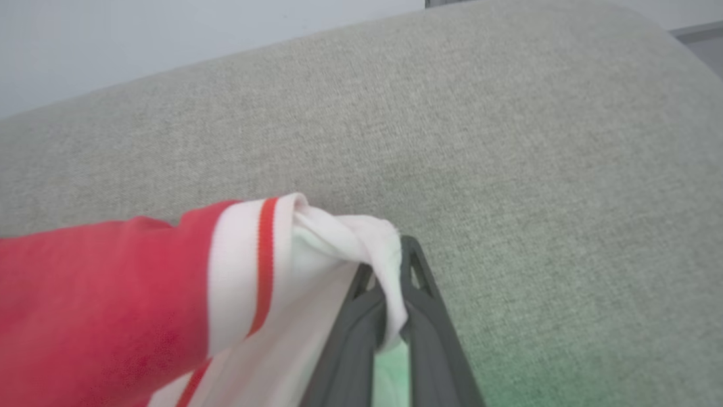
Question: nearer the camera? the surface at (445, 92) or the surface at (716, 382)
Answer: The surface at (716, 382).

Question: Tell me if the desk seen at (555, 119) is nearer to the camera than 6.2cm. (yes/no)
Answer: No.

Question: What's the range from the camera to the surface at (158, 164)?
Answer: 16.2cm.

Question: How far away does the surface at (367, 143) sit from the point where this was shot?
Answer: 15.5cm.

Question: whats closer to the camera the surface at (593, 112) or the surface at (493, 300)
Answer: The surface at (493, 300).

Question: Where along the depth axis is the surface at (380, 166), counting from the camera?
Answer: 14.9cm.

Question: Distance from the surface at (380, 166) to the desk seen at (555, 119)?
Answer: 9.3cm.

